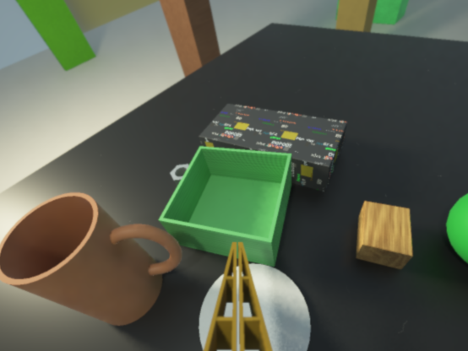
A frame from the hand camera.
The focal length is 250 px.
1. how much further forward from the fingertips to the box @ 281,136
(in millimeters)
about 163 millimeters
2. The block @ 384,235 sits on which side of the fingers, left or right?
right
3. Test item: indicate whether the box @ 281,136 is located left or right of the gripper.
right
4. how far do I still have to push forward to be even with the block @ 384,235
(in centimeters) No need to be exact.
about 6 centimeters
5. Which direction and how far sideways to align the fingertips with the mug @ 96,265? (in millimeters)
left: 91 millimeters
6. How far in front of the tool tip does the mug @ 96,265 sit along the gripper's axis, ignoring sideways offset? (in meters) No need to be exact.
about 0.01 meters
